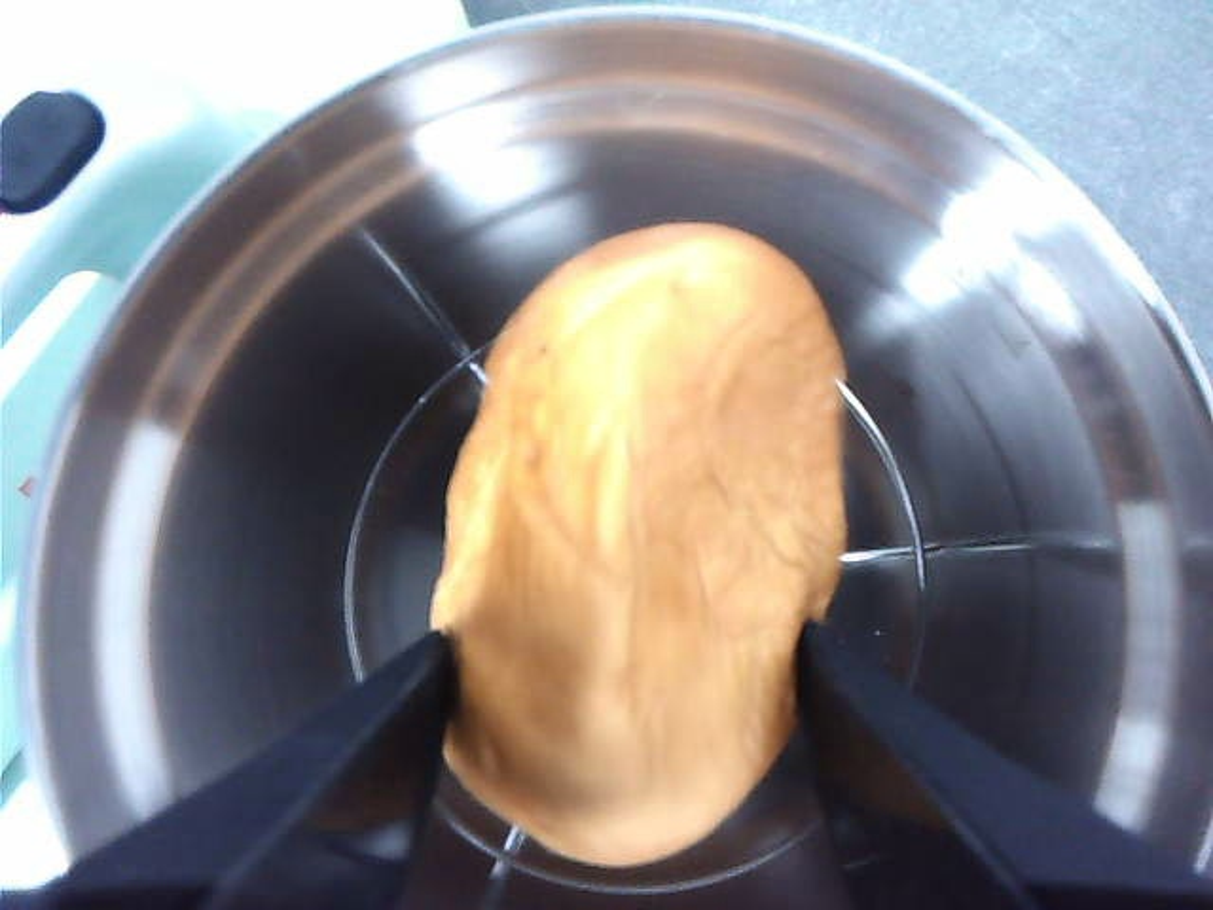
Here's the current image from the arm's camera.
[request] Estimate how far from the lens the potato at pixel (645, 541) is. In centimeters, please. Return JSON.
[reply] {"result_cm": 10.2}
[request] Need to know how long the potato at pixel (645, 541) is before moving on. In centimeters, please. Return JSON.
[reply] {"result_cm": 8.3}
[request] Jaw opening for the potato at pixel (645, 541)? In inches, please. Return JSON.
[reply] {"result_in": 2.1}
